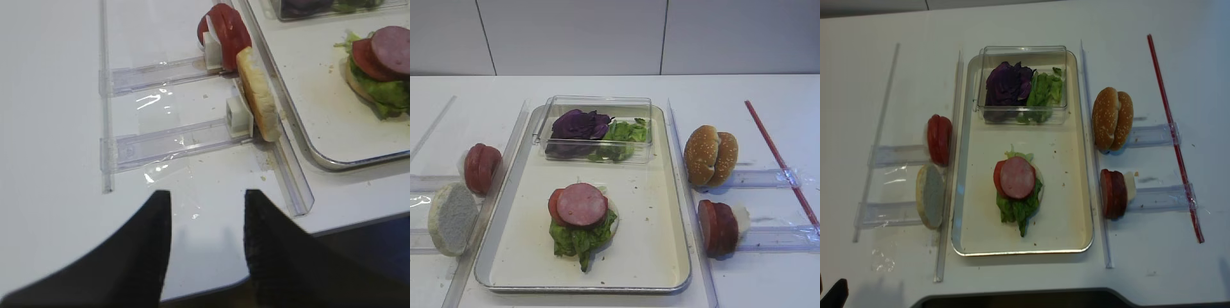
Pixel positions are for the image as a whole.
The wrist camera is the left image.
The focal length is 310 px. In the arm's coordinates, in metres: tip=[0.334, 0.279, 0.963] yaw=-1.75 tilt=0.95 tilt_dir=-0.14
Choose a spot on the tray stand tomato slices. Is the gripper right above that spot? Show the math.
Tray stand tomato slices: pixel (224, 29)
Going straight down, the gripper lands at: (218, 281)
Offset right in the image ≈ 0.017 m
Offset up in the image ≈ 0.237 m
Image right, in the arm's axes = (cos(yaw), sin(yaw)) = (cos(-1.75), sin(-1.75)) = (-0.178, -0.984)
Image up, in the arm's axes = (-sin(yaw), cos(yaw)) = (0.984, -0.178)
Move = offset right × image right + offset up × image up = 0.017 × (-0.178, -0.984) + 0.237 × (0.984, -0.178) = (0.230, -0.059) m
New position = tip + move = (0.334, 0.279) + (0.230, -0.059) = (0.564, 0.220) m
Length of the move = √(0.230² + (-0.059)²) = 0.237 m
Lined up (within 0.02 m)? 0.237 ≥ 0.02, so no
